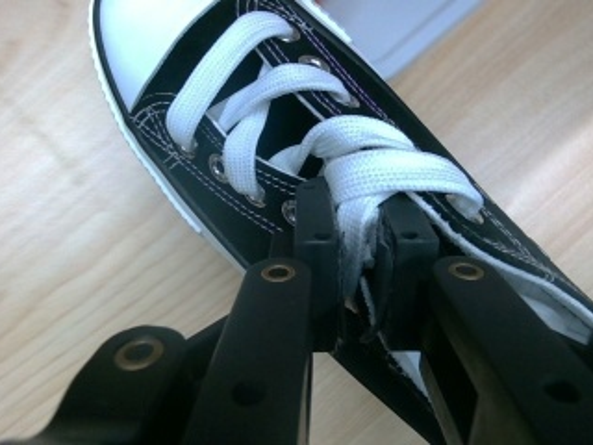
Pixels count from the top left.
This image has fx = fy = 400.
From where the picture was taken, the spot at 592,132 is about 21.0 cm away.
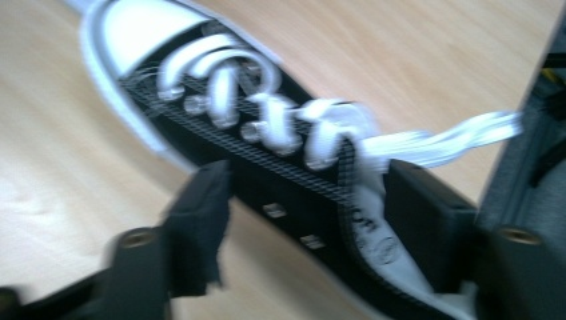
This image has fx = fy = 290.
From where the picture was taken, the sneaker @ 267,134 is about 13.5 cm away.
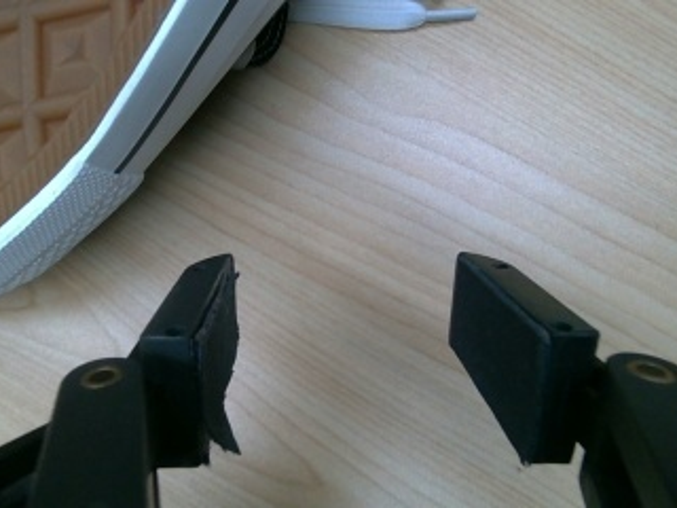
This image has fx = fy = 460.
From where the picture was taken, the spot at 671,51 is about 17.5 cm away.
